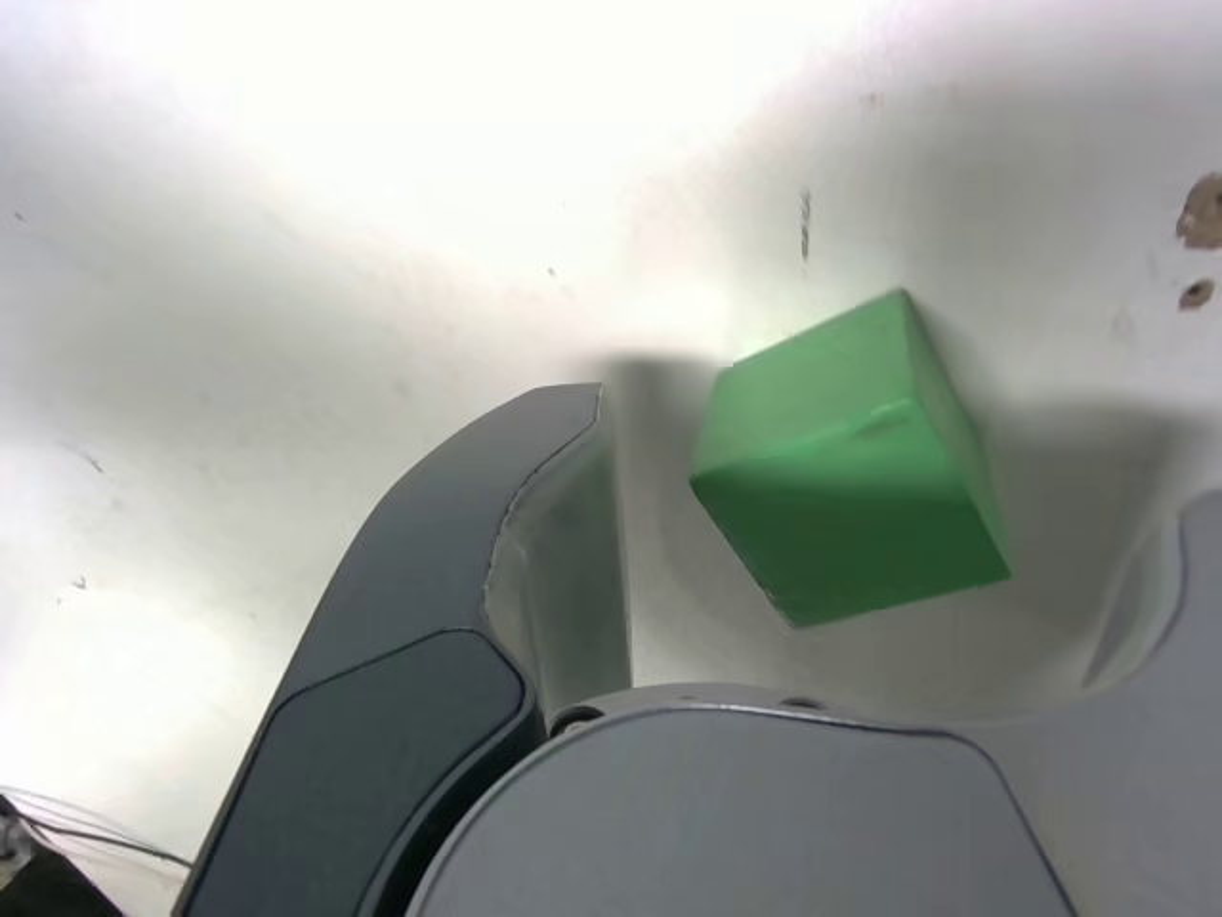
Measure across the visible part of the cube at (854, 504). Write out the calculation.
Physical size ≈ 5.4 cm
Edge pixels: (779, 342), (901, 604)
Apparent size = √((901 - 779)² + (604 - 342)²) = 289 px
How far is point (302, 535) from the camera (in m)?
0.23
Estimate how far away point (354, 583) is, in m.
0.08
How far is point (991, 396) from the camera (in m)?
0.15
